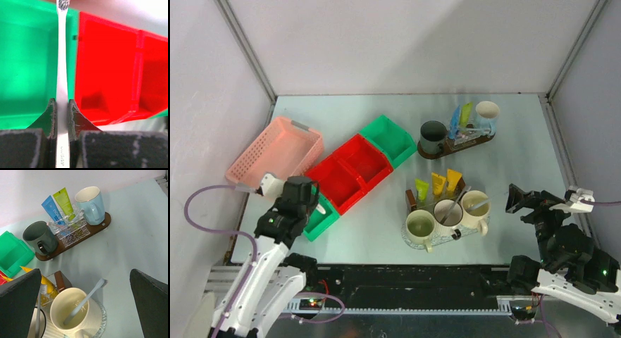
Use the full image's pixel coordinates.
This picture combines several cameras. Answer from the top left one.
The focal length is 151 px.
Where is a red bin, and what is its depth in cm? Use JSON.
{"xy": [105, 63], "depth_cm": 30.1}
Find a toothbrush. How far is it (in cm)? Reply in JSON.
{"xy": [61, 55], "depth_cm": 14.0}
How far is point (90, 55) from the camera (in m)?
0.296
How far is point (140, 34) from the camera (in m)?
0.251
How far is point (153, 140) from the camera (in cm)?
3.3
